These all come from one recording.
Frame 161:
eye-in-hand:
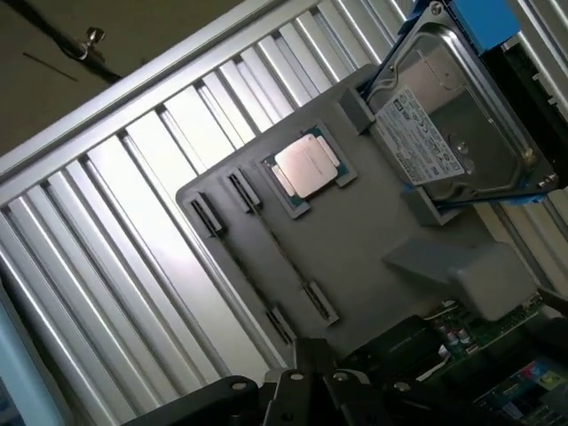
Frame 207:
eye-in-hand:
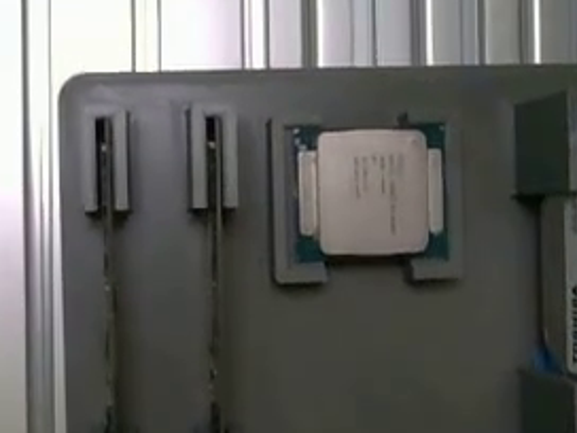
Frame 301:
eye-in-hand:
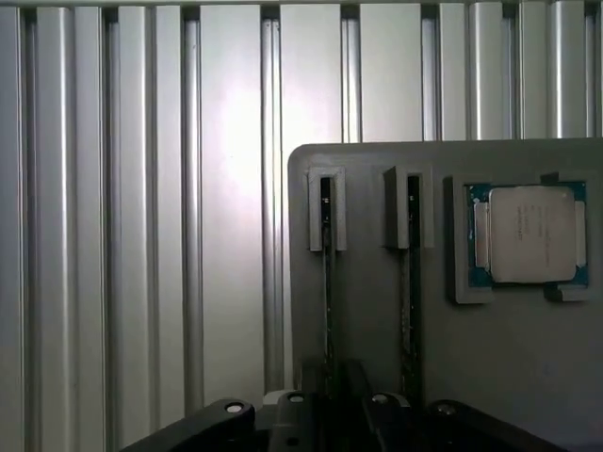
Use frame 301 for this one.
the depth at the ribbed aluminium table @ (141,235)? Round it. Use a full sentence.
Along the camera's viewing axis, the ribbed aluminium table @ (141,235) is 18 centimeters out.
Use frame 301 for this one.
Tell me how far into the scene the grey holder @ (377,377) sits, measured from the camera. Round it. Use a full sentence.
The distance from the camera to the grey holder @ (377,377) comes out to 17 centimeters.
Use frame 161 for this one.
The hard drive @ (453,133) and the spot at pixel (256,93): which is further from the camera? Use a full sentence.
Seen from the camera, of the hard drive @ (453,133) and the spot at pixel (256,93) the further one is the spot at pixel (256,93).
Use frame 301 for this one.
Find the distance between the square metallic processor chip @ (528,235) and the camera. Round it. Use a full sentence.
By my estimate, the square metallic processor chip @ (528,235) is 16 centimeters from the camera.
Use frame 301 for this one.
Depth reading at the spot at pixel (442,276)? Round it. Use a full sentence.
The camera is separated from the spot at pixel (442,276) by 17 centimeters.
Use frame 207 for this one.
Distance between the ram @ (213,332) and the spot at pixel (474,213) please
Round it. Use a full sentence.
The distance from the ram @ (213,332) to the spot at pixel (474,213) is 10 centimeters.
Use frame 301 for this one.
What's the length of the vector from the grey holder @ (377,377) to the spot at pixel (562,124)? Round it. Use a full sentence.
The straight-line distance between the grey holder @ (377,377) and the spot at pixel (562,124) is 15 centimeters.
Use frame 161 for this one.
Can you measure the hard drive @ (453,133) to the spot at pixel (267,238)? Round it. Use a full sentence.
From the hard drive @ (453,133) to the spot at pixel (267,238) it is 16 centimeters.
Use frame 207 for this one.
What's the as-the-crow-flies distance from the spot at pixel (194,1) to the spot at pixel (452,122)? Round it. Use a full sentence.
distance from the spot at pixel (194,1) to the spot at pixel (452,122) is roughly 10 centimeters
